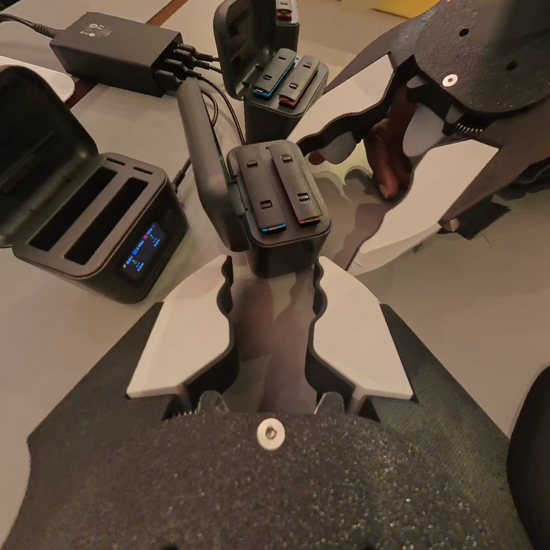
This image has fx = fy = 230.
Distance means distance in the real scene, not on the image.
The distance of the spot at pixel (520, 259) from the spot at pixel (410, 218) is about 139 millimetres.
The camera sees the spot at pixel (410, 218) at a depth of 125 millimetres.
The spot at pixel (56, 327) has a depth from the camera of 142 millimetres.
